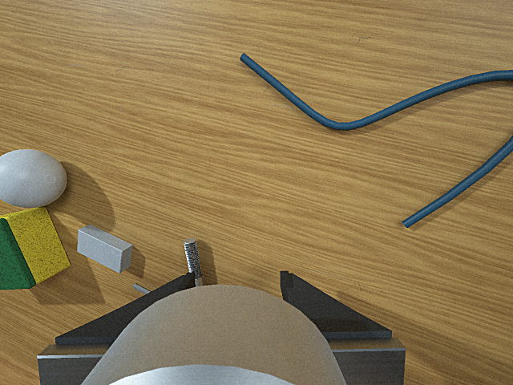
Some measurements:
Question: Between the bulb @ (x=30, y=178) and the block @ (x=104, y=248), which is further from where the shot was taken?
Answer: The block.

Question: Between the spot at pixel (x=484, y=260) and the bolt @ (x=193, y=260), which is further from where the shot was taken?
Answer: The bolt @ (x=193, y=260).

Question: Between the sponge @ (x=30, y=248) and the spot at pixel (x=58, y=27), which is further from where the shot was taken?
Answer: The sponge @ (x=30, y=248).

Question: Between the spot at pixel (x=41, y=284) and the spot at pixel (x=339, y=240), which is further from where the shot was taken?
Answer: The spot at pixel (x=41, y=284).

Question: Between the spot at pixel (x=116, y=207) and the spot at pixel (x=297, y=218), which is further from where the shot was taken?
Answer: The spot at pixel (x=116, y=207).

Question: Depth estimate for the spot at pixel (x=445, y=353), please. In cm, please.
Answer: 17.0 cm.

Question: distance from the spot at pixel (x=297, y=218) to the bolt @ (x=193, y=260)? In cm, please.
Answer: 8.8 cm.

